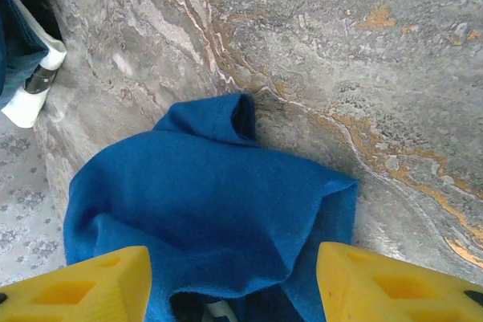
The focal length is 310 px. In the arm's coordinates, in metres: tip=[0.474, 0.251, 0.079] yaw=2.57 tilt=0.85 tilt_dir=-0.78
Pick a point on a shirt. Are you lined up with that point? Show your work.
Shirt: at (213, 204)
Going straight down, the gripper lands at: (311, 212)
Offset right in the image ≈ -0.045 m
Offset up in the image ≈ -0.008 m, after correcting for the viewing angle (in raw pixels, the point is above the landing spot)
Image right, in the arm's axes = (cos(yaw), sin(yaw)) = (cos(2.57), sin(2.57)) = (-0.841, 0.541)
Image up, in the arm's axes = (-sin(yaw), cos(yaw)) = (-0.541, -0.841)
Move = offset right × image right + offset up × image up = -0.045 × (-0.841, 0.541) + (-0.008) × (-0.541, -0.841) = (0.042, -0.018) m
Target = tip + move = (0.474, 0.251) + (0.042, -0.018) = (0.516, 0.233) m
Distance to move = √(0.042² + (-0.018)²) = 0.046 m
Lined up (within 0.02 m)? 0.046 ≥ 0.02, so no
